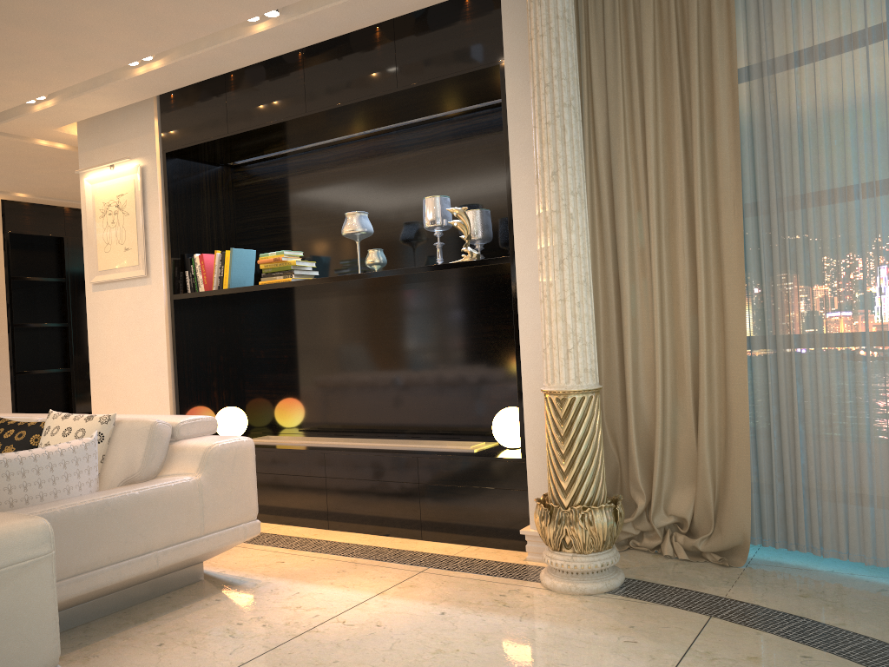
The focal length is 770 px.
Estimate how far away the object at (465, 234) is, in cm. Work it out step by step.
Opposite edges: (462, 206), (466, 261)
Physical span ≈ 28.0 cm
Apparent span = √((466 − 462)² + (261 − 206)²) = 55 px
Distance from the camera = focal length × physical span ÷ apparent span = 770 × 28.0 ÷ 55 = 392.0 cm
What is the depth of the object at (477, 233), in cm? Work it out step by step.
Opposite edges: (475, 208), (481, 259)
Physical span ≈ 27.4 cm
Apparent span = √((481 − 475)² + (259 − 208)²) = 51 px
Distance from the camera = focal length × physical span ÷ apparent span = 770 × 27.4 ÷ 51 = 413.7 cm
